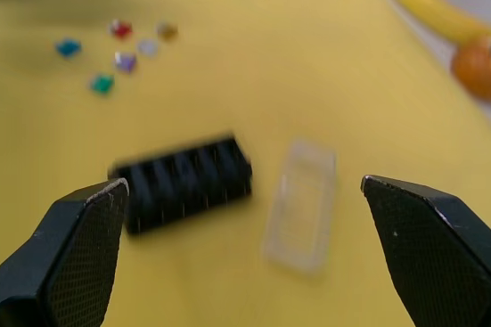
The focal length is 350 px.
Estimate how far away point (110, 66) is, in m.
0.318
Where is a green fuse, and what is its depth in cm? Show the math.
Position in the image: (102, 84)
Edges: (91, 84), (113, 84)
Size in the image = 113 - 91 = 22 px
True size ≈ 1.9 cm
Distance from the camera = focal length * true size / size in the image = 350 * 1.9 / 22 = 30.2 cm
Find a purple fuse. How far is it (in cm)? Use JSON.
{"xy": [124, 61], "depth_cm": 32.4}
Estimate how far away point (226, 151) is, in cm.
25.7
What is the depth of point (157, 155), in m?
0.241
